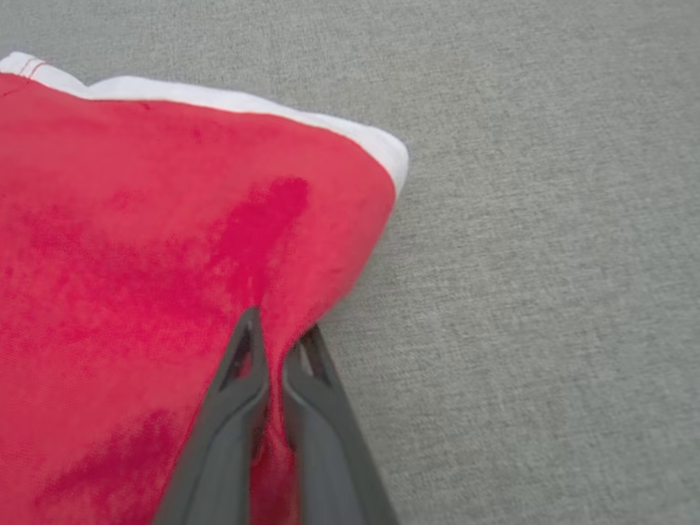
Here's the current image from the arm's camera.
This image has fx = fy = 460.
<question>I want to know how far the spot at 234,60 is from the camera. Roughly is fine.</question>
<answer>20 cm from the camera.</answer>
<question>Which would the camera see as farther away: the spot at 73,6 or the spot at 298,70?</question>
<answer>My answer is the spot at 73,6.</answer>
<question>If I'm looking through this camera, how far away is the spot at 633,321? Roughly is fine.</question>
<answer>Looks like 15 cm.</answer>
